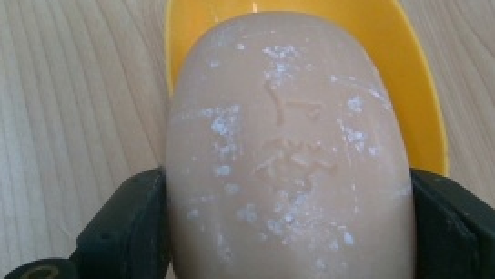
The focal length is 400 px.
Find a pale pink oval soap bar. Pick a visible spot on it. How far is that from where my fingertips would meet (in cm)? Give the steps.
Where the fingertips would meet: pixel (285, 199), depth ~ 11.2 cm
Pale pink oval soap bar: pixel (288, 172), depth ~ 7.5 cm
Forward = object depth - fingertip depth = 7.5 - 11.2 = -3.7 cm
Right of the fingertips ~ -0.2 cm
Down from the fingertips ~ -0.7 cm
Distance = sqrt(forward**2 + right**2 + down**2) = sqrt((-3.7)**2 + (-0.2)**2 + (-0.7)**2) = 3.8 cm
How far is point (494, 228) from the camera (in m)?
0.068
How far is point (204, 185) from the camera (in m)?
0.078
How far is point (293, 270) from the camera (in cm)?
7.2
